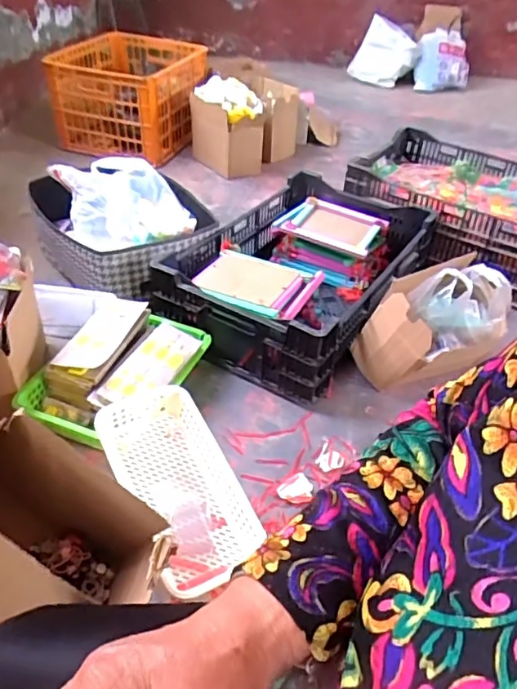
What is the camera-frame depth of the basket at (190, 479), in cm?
71.6
